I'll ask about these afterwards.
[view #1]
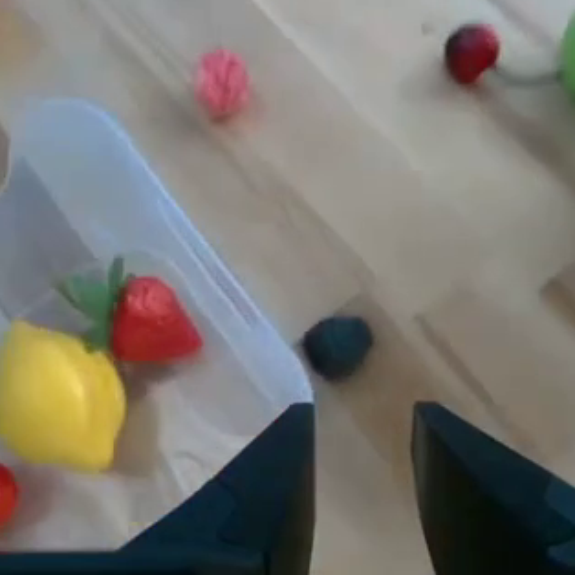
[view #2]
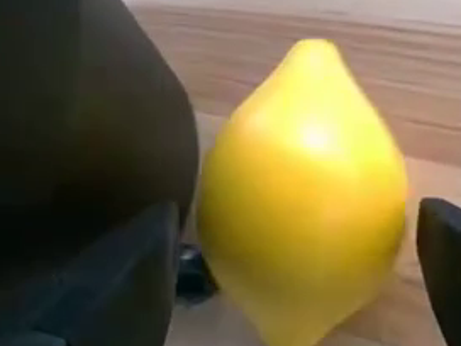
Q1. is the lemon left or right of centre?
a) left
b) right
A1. b

